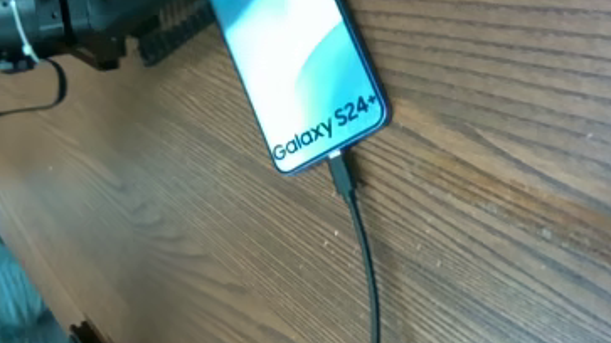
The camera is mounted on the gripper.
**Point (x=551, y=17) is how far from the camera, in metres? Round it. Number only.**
0.23

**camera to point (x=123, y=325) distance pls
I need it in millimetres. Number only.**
530

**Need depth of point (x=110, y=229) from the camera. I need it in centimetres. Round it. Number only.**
53

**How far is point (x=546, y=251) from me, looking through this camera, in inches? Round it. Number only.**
9

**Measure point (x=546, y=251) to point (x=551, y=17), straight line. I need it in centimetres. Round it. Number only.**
9

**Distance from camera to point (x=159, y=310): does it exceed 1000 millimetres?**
Nope

